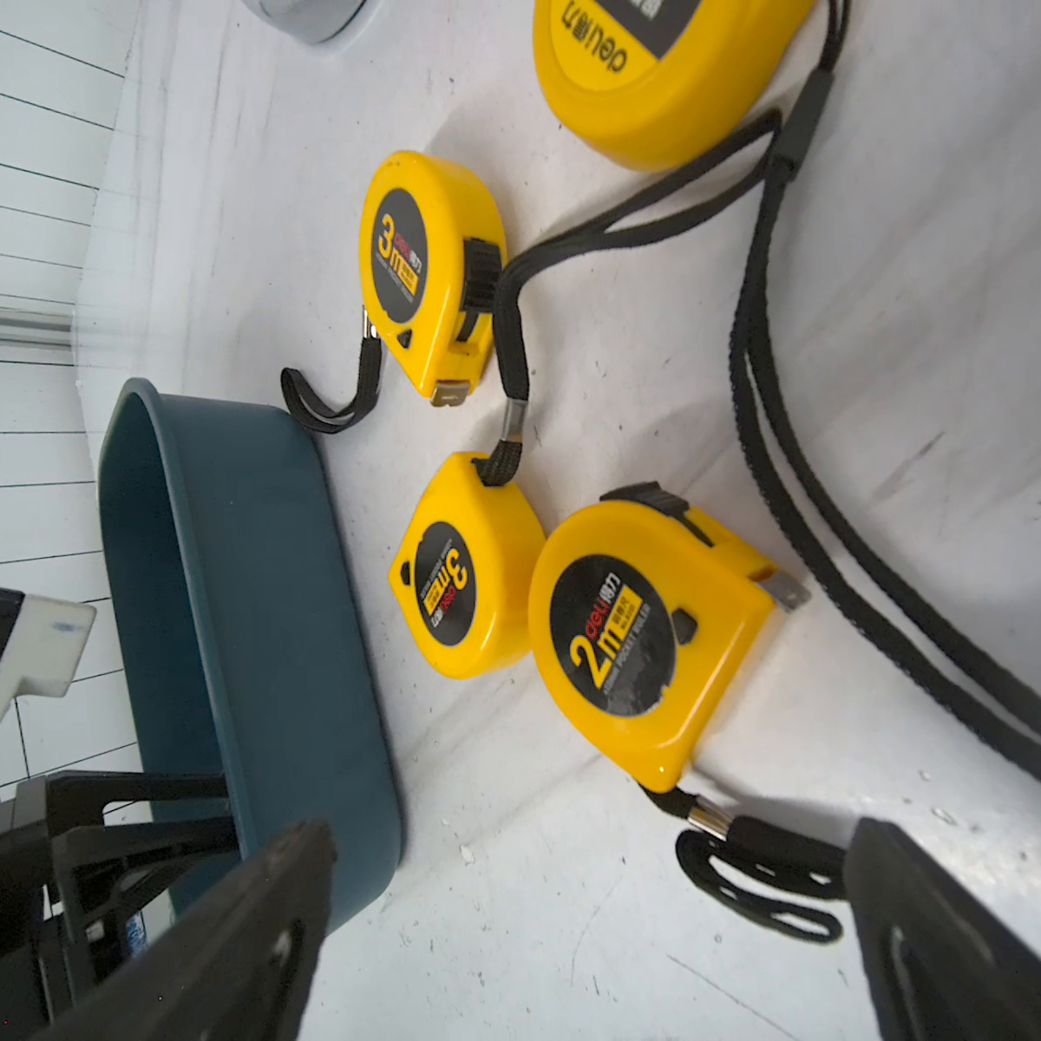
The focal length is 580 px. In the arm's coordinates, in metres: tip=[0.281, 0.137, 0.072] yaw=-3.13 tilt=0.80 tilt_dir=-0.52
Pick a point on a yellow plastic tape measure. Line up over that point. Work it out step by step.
Yellow plastic tape measure: at (655, 74)
Going straight down, the gripper lands at: (759, 731)
Gap right in the picture ≈ -0.010 m
Gap up in the picture ≈ 0.127 m
Picture right, in the arm's axes = (cos(yaw), sin(yaw)) = (cos(-3.13), sin(-3.13)) = (-1.000, -0.012)
Picture up, in the arm's axes = (-sin(yaw), cos(yaw)) = (0.012, -1.000)
Move = gap right * picture right + gap up * picture up = -0.010 * (-1.000, -0.012) + 0.127 * (0.012, -1.000) = (0.012, -0.127) m
Goal = tip + move = (0.281, 0.137) + (0.012, -0.127) = (0.293, 0.010) m
Distance to move = sqrt(0.012^2 + (-0.127)^2) = 0.128 m
Lined up before the move (within 0.02 m)? 0.128 >= 0.02, so no
